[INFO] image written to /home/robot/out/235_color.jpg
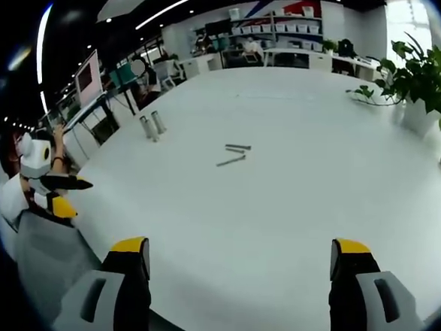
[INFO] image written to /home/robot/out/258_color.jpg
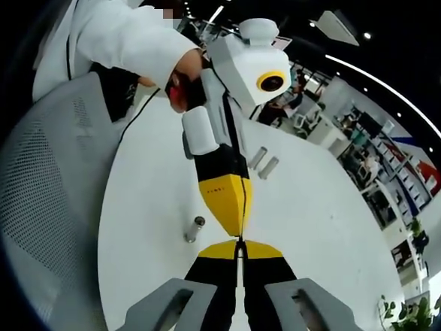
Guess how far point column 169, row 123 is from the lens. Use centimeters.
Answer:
41.8
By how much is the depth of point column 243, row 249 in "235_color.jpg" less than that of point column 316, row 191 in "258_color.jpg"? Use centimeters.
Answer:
29.8
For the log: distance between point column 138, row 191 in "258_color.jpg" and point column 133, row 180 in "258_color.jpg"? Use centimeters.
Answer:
2.7
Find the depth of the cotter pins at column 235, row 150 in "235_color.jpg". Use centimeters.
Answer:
29.8
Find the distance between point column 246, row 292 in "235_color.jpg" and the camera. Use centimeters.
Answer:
12.9
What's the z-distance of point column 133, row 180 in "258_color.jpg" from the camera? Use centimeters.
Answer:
25.3
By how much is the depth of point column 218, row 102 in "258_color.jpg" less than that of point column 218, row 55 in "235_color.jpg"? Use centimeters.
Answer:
308.7
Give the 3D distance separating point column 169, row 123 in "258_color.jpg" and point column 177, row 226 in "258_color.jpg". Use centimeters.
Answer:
29.4
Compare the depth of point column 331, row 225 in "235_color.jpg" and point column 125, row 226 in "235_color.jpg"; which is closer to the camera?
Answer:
point column 331, row 225 in "235_color.jpg"
